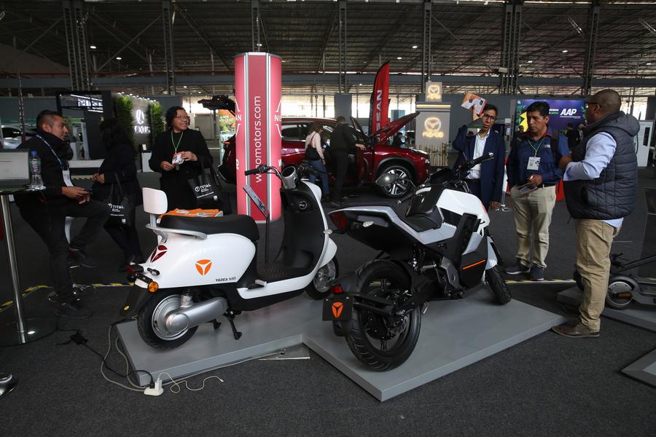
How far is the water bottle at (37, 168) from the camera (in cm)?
263.7
